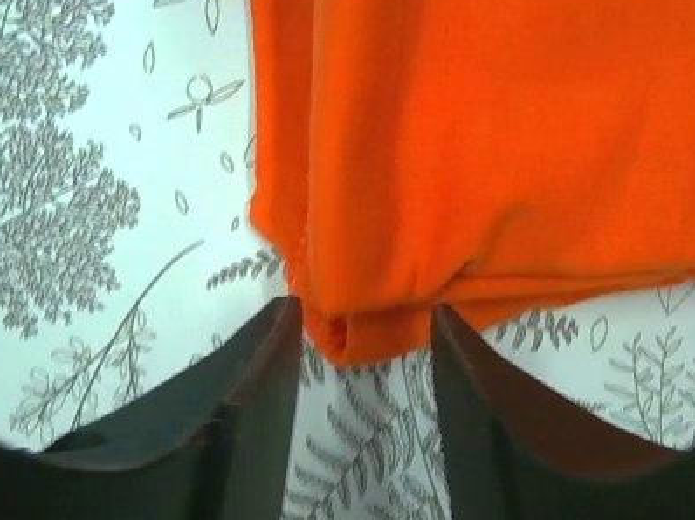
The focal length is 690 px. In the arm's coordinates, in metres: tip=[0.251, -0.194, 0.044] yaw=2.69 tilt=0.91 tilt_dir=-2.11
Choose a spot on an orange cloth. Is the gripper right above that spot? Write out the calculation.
Orange cloth: at (580, 51)
Going straight down, the gripper lands at: (357, 313)
Error right in the image ~ 0.053 m
Error up in the image ~ 0.061 m
Image right, in the arm's axes = (cos(yaw), sin(yaw)) = (cos(2.69), sin(2.69)) = (-0.900, 0.436)
Image up, in the arm's axes = (-sin(yaw), cos(yaw)) = (-0.436, -0.900)
Move = error right * image right + error up * image up = 0.053 * (-0.900, 0.436) + 0.061 * (-0.436, -0.900) = (-0.074, -0.032) m
New position = tip + move = (0.251, -0.194) + (-0.074, -0.032) = (0.177, -0.226) m
Distance to move = sqrt((-0.074)**2 + (-0.032)**2) = 0.081 m
Lined up (within 0.02 m)? 0.081 >= 0.02, so no
